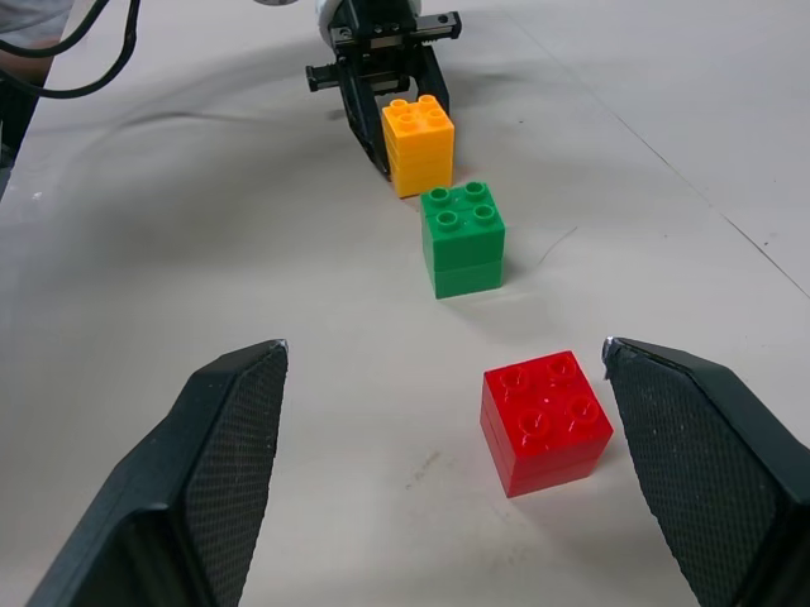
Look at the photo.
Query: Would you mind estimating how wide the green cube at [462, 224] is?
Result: 3.1 cm
